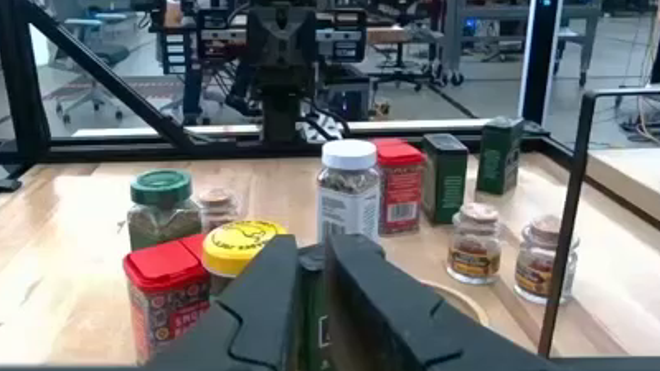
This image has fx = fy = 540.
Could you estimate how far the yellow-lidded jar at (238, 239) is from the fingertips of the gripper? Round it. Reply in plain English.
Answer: From the end effector fingertips to the yellow-lidded jar at (238, 239) it is 18 cm.
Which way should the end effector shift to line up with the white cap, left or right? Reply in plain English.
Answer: In the photo, the white cap is found to the right of the gripper.
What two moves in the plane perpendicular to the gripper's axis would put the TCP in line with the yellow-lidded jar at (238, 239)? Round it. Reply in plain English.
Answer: Aligning the claw with the yellow-lidded jar at (238, 239) in the end effector's frame takes 2 cm to the left and 8 cm down.
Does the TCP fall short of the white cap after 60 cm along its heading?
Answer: No.
